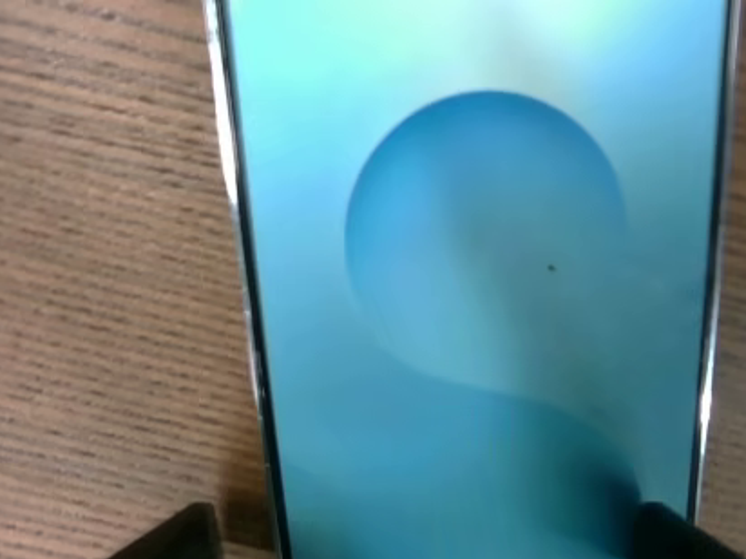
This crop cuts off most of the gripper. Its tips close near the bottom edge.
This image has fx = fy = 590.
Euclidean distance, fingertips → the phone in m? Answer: 0.060 metres
